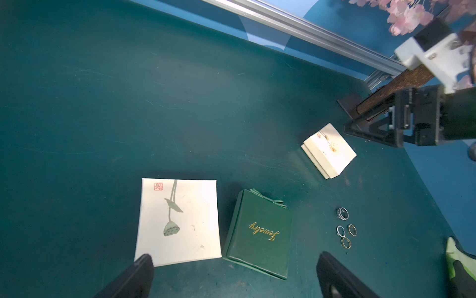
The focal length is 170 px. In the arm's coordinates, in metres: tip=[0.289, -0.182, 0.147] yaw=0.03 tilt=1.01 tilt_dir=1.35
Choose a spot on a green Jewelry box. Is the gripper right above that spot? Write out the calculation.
Green Jewelry box: pixel (258, 238)
Spot straight below the gripper: (201, 252)
Offset right in the image ≈ 0.069 m
Offset up in the image ≈ 0.014 m
Image right, in the arm's axes = (cos(yaw), sin(yaw)) = (cos(0.03), sin(0.03)) = (1.000, 0.030)
Image up, in the arm's axes = (-sin(yaw), cos(yaw)) = (-0.030, 1.000)
Move = offset right × image right + offset up × image up = 0.069 × (1.000, 0.030) + 0.014 × (-0.030, 1.000) = (0.069, 0.016) m
Target = tip + move = (0.289, -0.182) + (0.069, 0.016) = (0.358, -0.166) m
Length of the move = √(0.069² + 0.016²) = 0.071 m
Lined up (within 0.02 m)? 0.071 ≥ 0.02, so no
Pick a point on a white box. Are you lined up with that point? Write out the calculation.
White box: pixel (329, 152)
Spot straight below the gripper: (201, 252)
Offset right in the image ≈ 0.231 m
Offset up in the image ≈ 0.158 m
Image right, in the arm's axes = (cos(yaw), sin(yaw)) = (cos(0.03), sin(0.03)) = (1.000, 0.030)
Image up, in the arm's axes = (-sin(yaw), cos(yaw)) = (-0.030, 1.000)
Move = offset right × image right + offset up × image up = 0.231 × (1.000, 0.030) + 0.158 × (-0.030, 1.000) = (0.226, 0.165) m
Target = tip + move = (0.289, -0.182) + (0.226, 0.165) = (0.515, -0.017) m
Length of the move = √(0.226² + 0.165²) = 0.280 m
Lined up (within 0.02 m)? 0.280 ≥ 0.02, so no
